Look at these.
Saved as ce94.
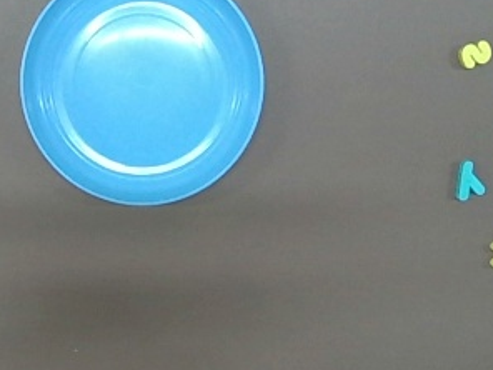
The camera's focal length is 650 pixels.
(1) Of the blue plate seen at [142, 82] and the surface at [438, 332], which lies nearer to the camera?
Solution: the blue plate seen at [142, 82]
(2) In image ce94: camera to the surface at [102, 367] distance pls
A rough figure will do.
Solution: about 58 centimetres
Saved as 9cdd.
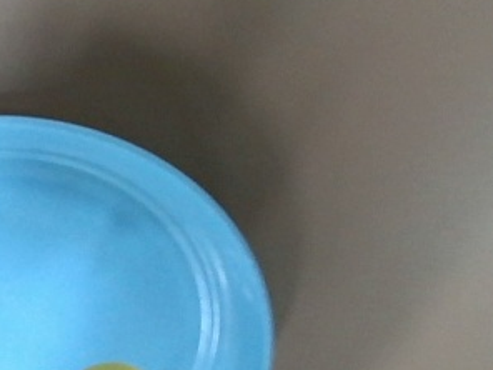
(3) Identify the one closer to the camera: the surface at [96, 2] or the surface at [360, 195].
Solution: the surface at [96, 2]
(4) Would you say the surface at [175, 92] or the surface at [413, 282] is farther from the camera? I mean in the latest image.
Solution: the surface at [413, 282]
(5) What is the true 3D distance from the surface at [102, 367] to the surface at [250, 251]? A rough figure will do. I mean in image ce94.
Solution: about 17 centimetres
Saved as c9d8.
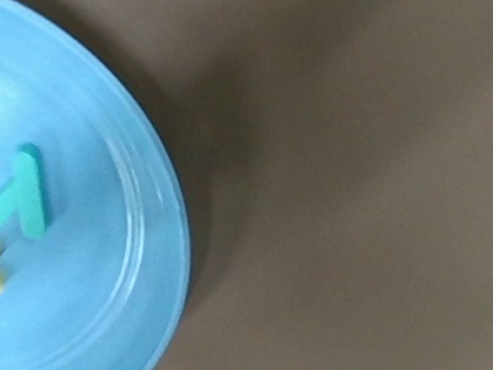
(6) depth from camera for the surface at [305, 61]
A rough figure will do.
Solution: about 22 centimetres
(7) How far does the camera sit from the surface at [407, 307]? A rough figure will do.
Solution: about 27 centimetres
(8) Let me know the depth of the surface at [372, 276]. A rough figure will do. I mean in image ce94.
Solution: about 60 centimetres
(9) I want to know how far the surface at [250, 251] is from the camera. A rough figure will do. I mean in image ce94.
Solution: about 58 centimetres
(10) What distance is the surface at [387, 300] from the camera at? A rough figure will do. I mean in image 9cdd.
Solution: about 29 centimetres
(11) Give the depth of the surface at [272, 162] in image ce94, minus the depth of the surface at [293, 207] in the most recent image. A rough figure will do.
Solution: 32 centimetres
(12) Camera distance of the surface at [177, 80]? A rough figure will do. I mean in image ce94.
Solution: about 53 centimetres
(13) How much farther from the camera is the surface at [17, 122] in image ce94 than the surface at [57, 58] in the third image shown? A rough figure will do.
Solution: 33 centimetres
